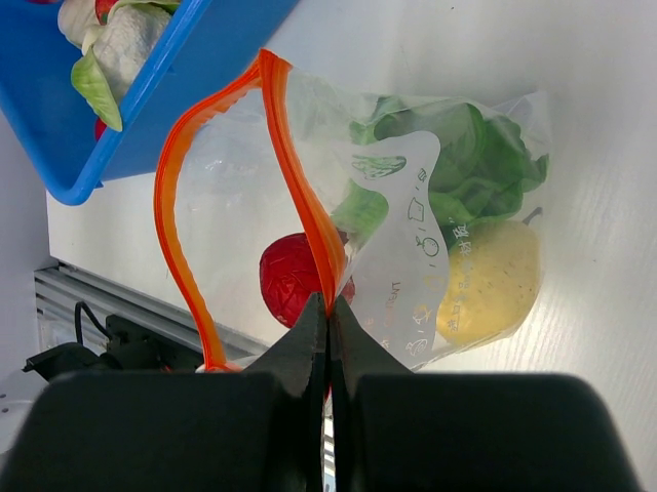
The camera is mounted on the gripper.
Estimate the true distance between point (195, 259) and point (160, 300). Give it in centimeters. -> 10.2 cm
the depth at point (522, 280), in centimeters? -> 23.5 cm
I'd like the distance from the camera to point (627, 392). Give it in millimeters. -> 303 mm
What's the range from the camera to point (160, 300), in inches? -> 21.6 in
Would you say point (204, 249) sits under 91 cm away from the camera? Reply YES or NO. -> YES
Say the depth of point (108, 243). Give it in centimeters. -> 58.5 cm
